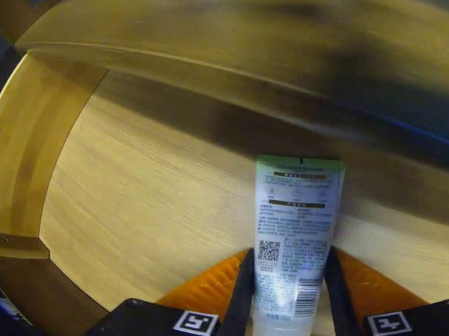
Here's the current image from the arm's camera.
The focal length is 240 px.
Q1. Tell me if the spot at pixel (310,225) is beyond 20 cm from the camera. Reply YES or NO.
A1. NO.

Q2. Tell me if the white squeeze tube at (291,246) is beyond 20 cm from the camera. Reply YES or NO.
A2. NO.

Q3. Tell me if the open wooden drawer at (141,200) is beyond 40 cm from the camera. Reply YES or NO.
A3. NO.

